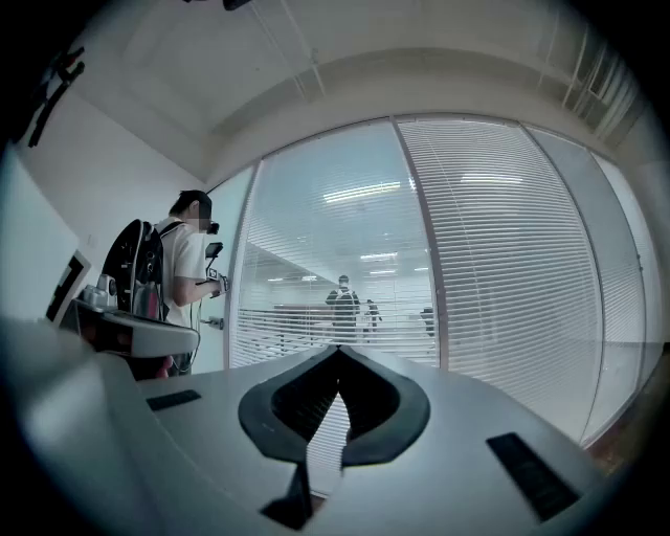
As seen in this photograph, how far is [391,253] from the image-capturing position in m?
0.537

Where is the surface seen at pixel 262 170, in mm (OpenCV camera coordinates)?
(-503, -659, 929)

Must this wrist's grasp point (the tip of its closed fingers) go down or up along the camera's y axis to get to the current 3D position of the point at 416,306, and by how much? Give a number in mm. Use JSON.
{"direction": "down", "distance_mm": 76}

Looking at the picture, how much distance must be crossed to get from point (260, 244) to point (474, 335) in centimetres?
95.6

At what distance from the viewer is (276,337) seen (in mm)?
610

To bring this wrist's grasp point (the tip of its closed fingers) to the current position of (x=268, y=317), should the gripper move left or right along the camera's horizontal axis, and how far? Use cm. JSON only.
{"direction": "left", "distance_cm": 28.7}

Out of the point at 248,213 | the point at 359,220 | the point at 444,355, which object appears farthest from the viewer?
the point at 248,213

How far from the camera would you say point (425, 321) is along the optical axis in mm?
447

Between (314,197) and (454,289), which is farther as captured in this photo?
(314,197)

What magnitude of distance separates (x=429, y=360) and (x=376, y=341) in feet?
0.601

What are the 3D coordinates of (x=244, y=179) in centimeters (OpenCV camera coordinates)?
(-66.1, -62.9, 96.9)

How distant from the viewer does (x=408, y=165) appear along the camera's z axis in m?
0.577

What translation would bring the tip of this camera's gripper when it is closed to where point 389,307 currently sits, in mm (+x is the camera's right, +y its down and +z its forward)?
(186, 83, 394)

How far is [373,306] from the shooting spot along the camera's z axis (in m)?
0.519

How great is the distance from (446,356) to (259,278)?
0.804 meters

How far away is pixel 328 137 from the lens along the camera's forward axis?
789 millimetres

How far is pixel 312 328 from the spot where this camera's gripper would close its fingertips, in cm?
50.3

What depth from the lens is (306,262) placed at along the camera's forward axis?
0.641m

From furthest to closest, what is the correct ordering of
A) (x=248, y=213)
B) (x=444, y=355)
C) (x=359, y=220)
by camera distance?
1. (x=248, y=213)
2. (x=359, y=220)
3. (x=444, y=355)

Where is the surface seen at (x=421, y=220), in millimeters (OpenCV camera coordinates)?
(308, -166, 518)

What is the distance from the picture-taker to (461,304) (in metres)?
0.411

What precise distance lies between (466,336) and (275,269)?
0.764 metres

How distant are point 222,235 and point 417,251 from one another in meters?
1.101

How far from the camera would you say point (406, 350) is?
447 mm

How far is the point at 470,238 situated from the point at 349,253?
43.8 cm

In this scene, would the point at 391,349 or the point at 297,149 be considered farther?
the point at 297,149

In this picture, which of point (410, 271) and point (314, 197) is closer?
point (410, 271)
